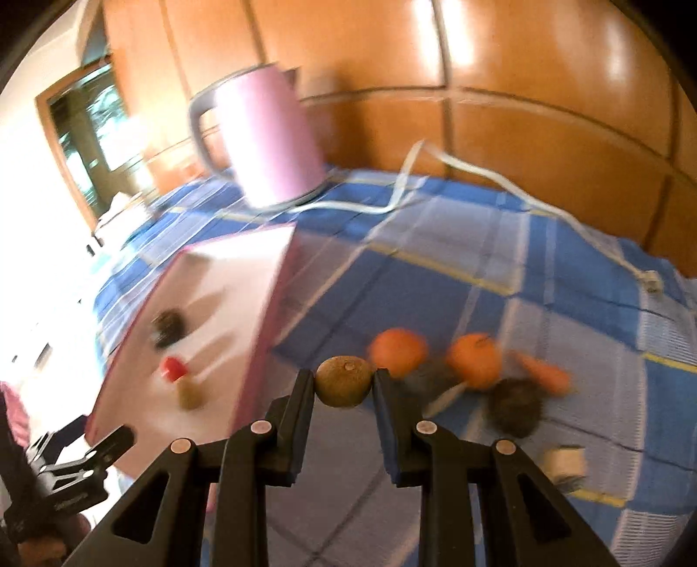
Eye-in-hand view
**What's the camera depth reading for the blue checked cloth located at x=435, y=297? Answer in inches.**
Around 9 inches

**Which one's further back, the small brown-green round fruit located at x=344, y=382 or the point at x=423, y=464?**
The small brown-green round fruit located at x=344, y=382

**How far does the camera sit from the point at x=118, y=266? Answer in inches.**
Around 18 inches

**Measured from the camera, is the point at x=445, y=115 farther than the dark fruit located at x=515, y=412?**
Yep

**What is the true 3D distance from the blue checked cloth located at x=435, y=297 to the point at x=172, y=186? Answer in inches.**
Around 54 inches

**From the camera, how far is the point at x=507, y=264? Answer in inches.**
Around 10 inches

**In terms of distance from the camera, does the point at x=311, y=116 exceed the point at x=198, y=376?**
Yep

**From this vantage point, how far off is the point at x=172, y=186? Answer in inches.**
Around 41 inches

